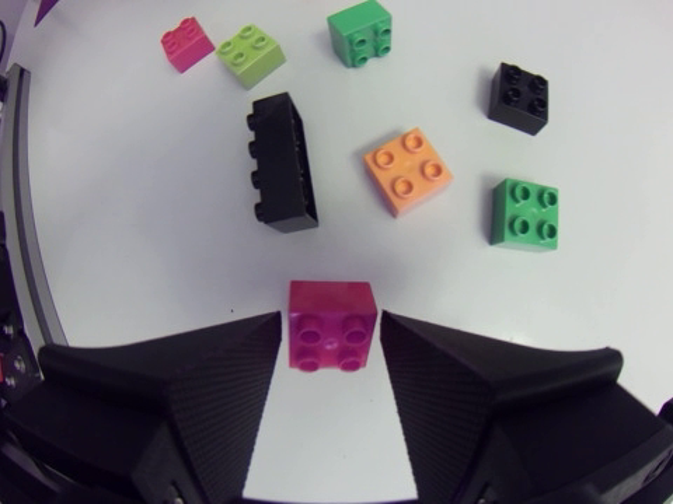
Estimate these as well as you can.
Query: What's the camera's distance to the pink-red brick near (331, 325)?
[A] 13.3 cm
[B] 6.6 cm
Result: [A]
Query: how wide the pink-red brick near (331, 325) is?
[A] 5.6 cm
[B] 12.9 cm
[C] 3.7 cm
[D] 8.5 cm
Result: [C]
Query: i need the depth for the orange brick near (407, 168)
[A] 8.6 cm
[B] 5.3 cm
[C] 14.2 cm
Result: [C]
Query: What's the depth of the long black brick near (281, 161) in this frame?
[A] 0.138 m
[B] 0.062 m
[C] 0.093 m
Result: [A]
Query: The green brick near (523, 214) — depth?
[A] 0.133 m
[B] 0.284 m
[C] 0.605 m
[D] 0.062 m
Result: [A]
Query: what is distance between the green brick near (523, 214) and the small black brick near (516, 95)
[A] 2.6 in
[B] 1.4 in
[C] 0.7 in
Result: [A]
